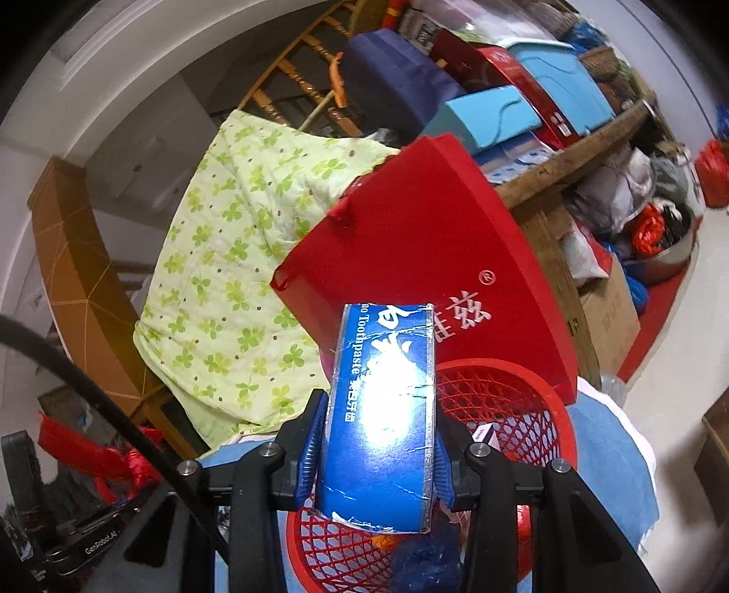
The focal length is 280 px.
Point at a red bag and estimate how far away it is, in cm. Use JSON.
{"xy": [433, 256], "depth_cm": 24.3}
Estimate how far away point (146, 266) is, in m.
3.09
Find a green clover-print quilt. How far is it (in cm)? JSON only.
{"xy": [228, 256], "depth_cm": 112.4}
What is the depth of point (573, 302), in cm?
47.7
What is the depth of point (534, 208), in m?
0.44
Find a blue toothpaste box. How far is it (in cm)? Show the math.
Pixel: (383, 406)
Endpoints: (326, 416), (435, 420)
Apparent size = sqrt((435 - 326)^2 + (420 - 416)^2) = 109 px
Physical size: about 3.9 cm
Depth = focal length * physical size / apparent size = 280 * 3.9 / 109 = 10.0 cm
